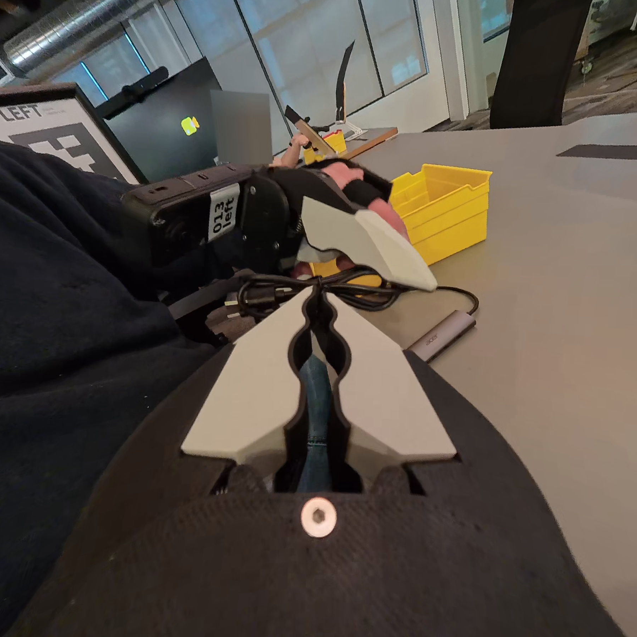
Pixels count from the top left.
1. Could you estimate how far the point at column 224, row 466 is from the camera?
About 61 mm.
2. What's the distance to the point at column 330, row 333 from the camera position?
About 103 mm.
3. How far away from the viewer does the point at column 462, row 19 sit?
Close to 3917 mm.
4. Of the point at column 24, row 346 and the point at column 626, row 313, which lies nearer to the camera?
The point at column 24, row 346 is nearer.
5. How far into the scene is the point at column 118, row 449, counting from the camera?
Roughly 224 mm.
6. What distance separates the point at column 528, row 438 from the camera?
I'd estimate 227 mm.
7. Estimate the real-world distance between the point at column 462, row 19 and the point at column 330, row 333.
About 5892 mm, straight-line.
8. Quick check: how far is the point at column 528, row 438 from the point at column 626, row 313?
That's roughly 168 mm.
